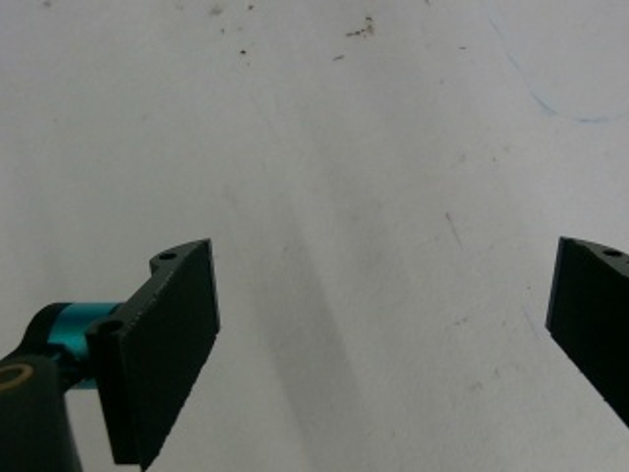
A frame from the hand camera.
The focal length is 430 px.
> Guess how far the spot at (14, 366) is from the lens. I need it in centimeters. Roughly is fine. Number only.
6
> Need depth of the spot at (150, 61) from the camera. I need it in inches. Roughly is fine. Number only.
7
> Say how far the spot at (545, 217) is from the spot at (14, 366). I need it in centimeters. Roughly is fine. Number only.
19
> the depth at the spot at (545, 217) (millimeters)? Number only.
185
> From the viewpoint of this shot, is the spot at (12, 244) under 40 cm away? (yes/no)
Yes.
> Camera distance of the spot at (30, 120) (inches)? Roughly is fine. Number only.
7
